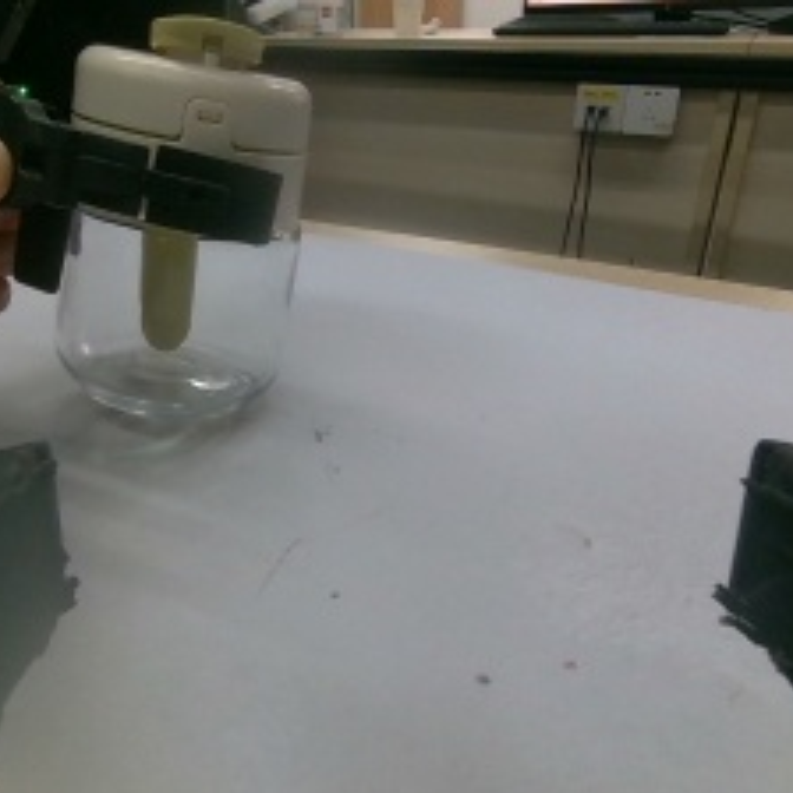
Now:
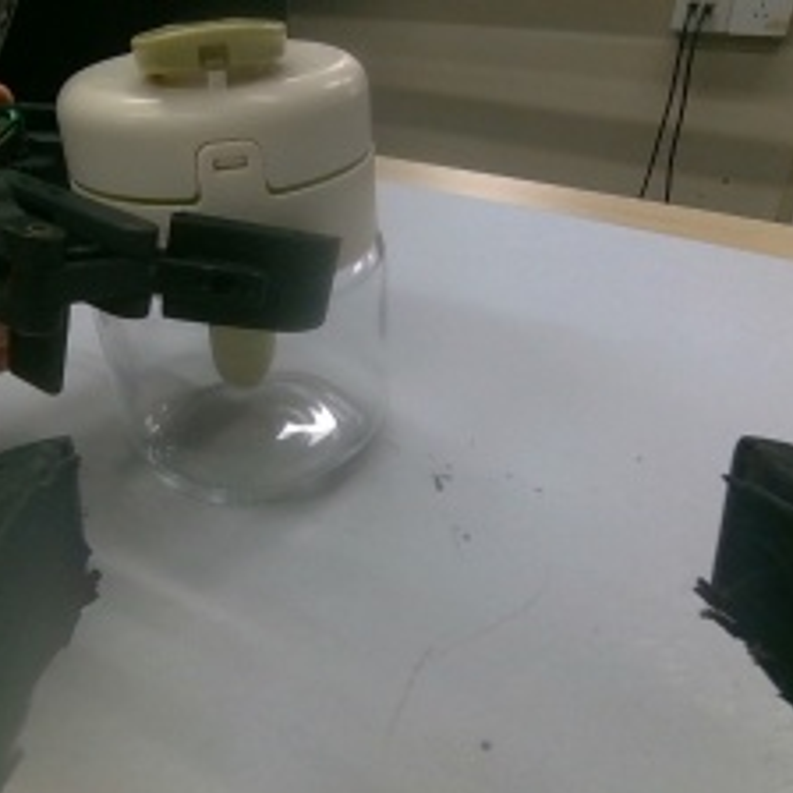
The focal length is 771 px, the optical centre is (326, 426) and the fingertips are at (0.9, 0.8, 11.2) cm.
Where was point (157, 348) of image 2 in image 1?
[96, 303]
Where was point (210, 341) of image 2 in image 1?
[135, 296]
